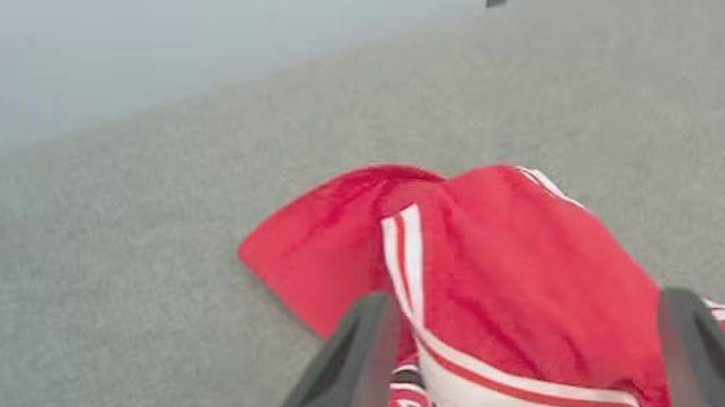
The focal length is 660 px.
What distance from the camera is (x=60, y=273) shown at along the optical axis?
1.079ft

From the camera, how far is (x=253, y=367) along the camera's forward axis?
29.2 cm

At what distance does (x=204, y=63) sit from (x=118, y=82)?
70 millimetres

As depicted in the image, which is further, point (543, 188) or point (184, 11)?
point (184, 11)

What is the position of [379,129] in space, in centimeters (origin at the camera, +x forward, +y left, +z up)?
(37.4, -1.0, 4.1)

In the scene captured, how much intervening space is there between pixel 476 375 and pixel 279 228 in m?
0.12

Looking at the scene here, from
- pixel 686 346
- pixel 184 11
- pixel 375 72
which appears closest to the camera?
pixel 686 346

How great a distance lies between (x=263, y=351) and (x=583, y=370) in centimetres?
14.0

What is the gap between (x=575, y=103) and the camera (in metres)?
0.38

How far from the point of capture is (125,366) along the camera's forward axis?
29.8 cm

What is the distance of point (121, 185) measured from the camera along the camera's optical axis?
14.19 inches

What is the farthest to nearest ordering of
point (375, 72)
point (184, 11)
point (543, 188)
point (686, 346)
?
point (184, 11) > point (375, 72) > point (543, 188) > point (686, 346)

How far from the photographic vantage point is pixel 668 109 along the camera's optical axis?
0.37m

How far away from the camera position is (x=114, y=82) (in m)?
0.61

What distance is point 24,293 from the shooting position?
323 millimetres

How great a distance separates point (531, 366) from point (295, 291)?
116 millimetres

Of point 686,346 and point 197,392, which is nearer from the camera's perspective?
point 686,346

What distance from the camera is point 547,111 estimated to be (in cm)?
37.3

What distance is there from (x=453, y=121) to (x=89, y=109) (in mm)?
367

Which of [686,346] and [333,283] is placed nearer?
[686,346]

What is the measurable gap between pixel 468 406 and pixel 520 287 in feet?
0.15

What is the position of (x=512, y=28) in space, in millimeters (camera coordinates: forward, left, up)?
(426, -97, 116)

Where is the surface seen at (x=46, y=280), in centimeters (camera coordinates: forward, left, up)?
(32.7, 13.4, -3.3)
